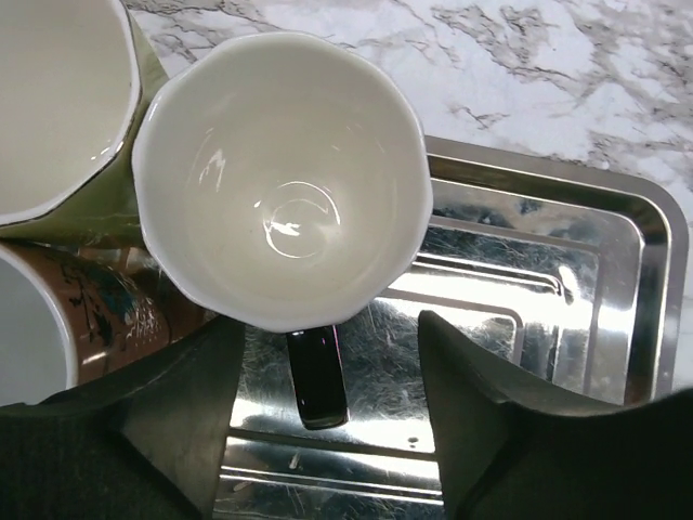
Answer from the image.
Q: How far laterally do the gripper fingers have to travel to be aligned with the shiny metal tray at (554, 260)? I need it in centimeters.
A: From here, 12.4 centimeters to the right.
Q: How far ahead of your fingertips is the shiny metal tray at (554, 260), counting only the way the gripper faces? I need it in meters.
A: Approx. 0.076 meters.
